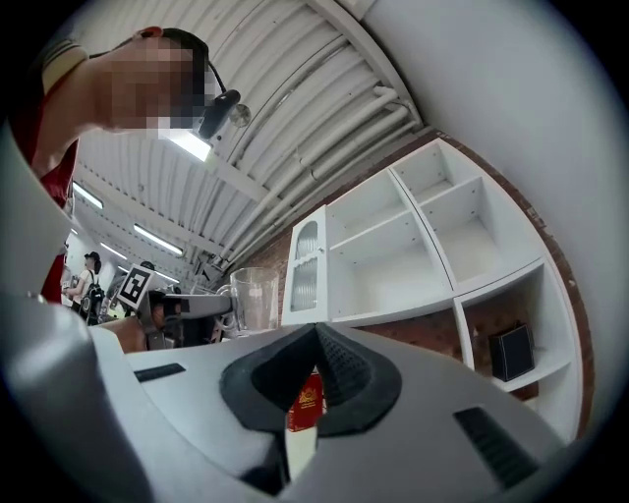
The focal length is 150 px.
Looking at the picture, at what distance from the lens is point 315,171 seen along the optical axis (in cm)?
132.2

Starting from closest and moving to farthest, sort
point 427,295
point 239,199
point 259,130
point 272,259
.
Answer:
point 427,295
point 259,130
point 272,259
point 239,199

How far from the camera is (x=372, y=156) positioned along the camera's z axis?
1.214 meters

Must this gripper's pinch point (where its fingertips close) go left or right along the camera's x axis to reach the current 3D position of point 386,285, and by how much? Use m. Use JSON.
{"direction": "right", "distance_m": 0.352}

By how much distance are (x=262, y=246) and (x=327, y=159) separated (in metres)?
1.711

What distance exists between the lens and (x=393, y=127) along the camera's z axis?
93.7 centimetres

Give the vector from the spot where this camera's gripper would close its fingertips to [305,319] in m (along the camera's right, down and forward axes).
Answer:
(-0.037, 0.244, 0.490)

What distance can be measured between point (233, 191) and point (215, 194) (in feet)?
1.115

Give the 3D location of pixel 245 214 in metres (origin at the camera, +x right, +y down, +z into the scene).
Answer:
(-1.190, -0.601, 2.346)

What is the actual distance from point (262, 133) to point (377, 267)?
174.2 cm

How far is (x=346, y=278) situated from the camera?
2.379 feet

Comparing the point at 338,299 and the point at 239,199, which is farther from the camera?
the point at 239,199

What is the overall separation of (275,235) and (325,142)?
4.791ft

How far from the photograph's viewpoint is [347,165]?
49.78 inches

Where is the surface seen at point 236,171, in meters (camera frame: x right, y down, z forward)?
(-1.023, -1.019, 1.660)

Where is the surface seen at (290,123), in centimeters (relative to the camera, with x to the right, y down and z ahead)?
(-25.9, -131.7, 125.4)

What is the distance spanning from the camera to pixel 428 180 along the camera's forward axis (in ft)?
2.148

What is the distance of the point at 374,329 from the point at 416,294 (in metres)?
0.273

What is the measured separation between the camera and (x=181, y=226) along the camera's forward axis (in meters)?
2.616

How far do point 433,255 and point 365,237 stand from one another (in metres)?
0.285

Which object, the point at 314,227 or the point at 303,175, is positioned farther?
the point at 303,175

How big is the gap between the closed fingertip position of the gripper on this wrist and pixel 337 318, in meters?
0.455

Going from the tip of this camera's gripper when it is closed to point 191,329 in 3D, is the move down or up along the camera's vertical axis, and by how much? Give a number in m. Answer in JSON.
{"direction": "down", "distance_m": 0.075}

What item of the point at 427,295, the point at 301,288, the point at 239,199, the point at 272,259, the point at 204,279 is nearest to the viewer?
the point at 427,295

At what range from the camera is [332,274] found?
647mm

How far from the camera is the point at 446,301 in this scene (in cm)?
32.1

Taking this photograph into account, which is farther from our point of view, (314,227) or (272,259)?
(272,259)
